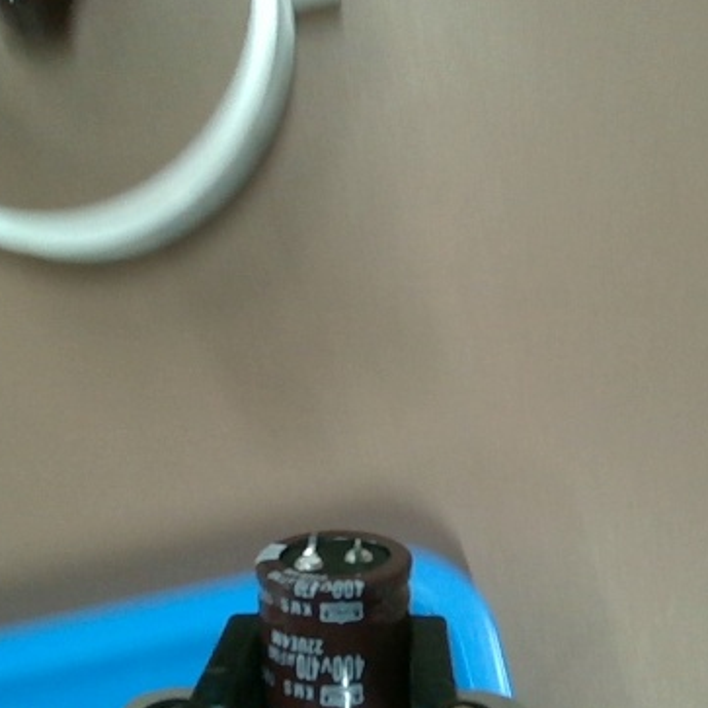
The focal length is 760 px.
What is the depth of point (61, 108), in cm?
29.0
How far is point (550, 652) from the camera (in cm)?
28.4
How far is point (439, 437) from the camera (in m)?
0.28
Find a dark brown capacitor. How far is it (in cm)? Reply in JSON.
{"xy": [330, 675], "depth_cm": 13.3}
